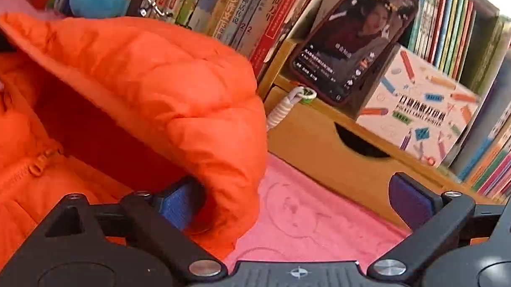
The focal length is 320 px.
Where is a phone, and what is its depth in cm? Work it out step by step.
Pixel: (376, 10)
Edges: (328, 13), (378, 57)
Span in the image = √((378 - 328)² + (57 - 13)²) = 67 px
Physical span ≈ 7.4 cm
Distance from the camera = focal length · physical span / span in the image = 320 · 7.4 / 67 = 35.3 cm
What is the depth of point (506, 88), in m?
0.327
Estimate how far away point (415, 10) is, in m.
0.340
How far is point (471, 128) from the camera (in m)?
0.356
